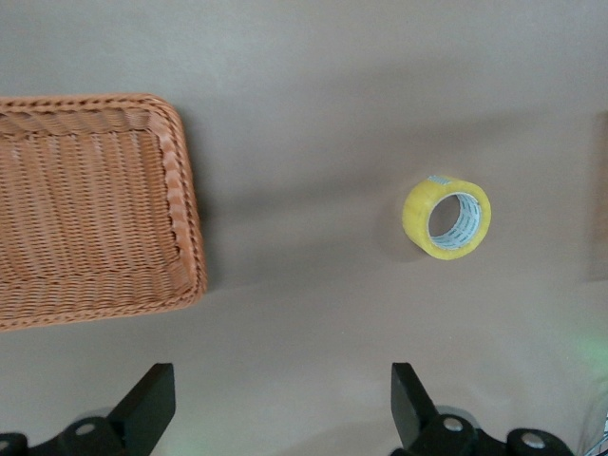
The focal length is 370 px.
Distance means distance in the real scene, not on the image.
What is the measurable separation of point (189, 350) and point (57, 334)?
0.172 metres

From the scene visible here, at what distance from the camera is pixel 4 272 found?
0.445 meters

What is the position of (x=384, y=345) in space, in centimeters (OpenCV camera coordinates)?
(12.5, 18.2, 59.3)

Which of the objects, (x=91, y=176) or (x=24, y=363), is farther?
(x=24, y=363)

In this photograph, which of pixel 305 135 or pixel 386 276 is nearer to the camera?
pixel 305 135

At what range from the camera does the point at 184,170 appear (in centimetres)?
39.4

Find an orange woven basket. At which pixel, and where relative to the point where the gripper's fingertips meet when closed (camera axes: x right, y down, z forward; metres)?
(181, 199), offset (-0.127, -0.098, 0.240)

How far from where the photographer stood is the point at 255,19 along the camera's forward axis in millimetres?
419

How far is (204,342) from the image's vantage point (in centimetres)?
53.0

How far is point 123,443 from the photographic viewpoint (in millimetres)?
108

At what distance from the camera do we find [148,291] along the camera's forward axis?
451 millimetres

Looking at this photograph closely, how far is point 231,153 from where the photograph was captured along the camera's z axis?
458mm

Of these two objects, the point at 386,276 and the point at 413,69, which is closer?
the point at 413,69

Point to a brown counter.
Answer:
[313, 114]

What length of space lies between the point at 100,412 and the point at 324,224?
1.396 feet

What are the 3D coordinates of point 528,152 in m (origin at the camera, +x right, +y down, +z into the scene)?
(0.328, -0.118, 0.540)

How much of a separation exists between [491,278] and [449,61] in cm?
34.1

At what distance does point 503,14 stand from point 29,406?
82.6cm

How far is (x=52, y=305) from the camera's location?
42.9 cm
